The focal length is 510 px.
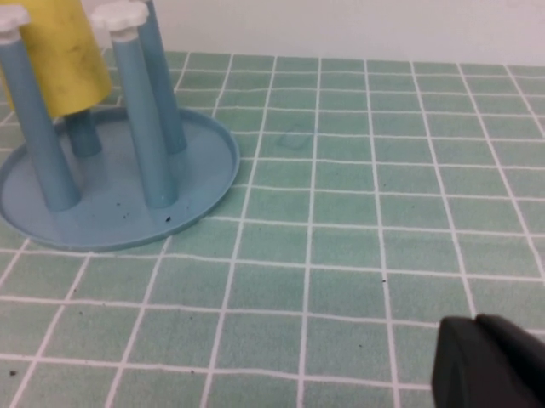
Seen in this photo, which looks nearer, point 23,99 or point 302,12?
point 23,99

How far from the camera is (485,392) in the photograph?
83 mm

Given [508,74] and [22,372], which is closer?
[22,372]

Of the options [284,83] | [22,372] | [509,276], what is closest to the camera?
[22,372]

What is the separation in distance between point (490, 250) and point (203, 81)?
29.0cm

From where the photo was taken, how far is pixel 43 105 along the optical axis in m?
0.303

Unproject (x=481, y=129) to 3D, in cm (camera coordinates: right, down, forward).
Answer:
(17.1, -6.5, 41.2)

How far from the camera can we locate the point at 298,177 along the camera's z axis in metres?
0.369

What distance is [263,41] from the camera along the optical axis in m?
0.504

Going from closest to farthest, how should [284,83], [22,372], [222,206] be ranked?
1. [22,372]
2. [222,206]
3. [284,83]

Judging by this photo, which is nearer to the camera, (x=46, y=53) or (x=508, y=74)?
(x=46, y=53)

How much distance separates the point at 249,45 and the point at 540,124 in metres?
0.270

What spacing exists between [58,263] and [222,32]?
294mm

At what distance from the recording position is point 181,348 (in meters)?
0.264

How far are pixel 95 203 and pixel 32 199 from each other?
0.143 ft

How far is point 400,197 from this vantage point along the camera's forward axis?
35.1cm

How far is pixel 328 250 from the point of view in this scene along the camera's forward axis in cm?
31.4

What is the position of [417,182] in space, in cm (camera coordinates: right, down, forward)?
(10.7, -2.0, 36.3)

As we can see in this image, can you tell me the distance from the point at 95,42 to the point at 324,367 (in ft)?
0.827

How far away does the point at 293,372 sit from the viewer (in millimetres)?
253

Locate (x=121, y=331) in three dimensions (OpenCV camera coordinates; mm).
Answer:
(-76, 64, 273)

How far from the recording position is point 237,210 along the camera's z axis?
34.2 centimetres

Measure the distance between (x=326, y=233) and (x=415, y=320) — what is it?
0.079 m
